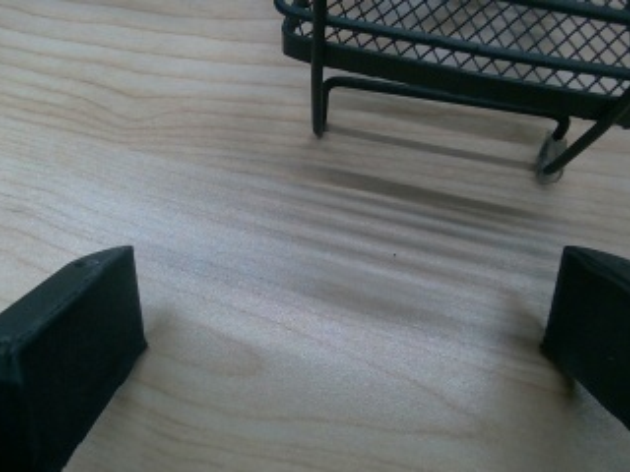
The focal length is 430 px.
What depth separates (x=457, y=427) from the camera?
0.088 m

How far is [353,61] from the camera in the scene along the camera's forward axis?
0.094 m

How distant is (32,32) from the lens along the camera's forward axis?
0.466 ft

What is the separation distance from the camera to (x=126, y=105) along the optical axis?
0.418 feet

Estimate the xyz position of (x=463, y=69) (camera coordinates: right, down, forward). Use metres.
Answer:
(0.031, -0.035, 0.090)

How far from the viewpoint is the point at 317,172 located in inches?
4.60

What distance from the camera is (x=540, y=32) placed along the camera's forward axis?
0.465 feet

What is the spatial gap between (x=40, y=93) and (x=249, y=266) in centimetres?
8.9

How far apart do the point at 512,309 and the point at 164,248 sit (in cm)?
8.5

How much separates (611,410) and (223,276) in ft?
0.264

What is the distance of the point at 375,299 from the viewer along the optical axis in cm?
10.1

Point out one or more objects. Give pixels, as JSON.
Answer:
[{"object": "black wire basket", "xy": [485, 40]}]

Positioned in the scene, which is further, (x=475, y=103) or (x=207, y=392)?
(x=475, y=103)

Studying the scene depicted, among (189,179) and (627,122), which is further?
(189,179)

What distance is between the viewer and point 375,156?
120mm

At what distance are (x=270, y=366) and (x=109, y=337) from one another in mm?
35

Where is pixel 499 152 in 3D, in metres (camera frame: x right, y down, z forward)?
(0.051, -0.023, 0.120)
